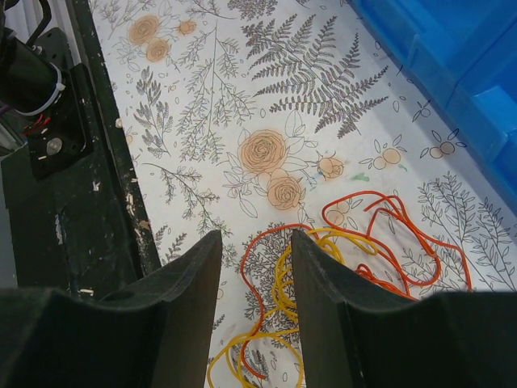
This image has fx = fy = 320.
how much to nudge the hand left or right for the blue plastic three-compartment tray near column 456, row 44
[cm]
11.4 centimeters to the right.

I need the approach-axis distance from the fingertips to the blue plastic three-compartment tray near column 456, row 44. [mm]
101 millimeters.

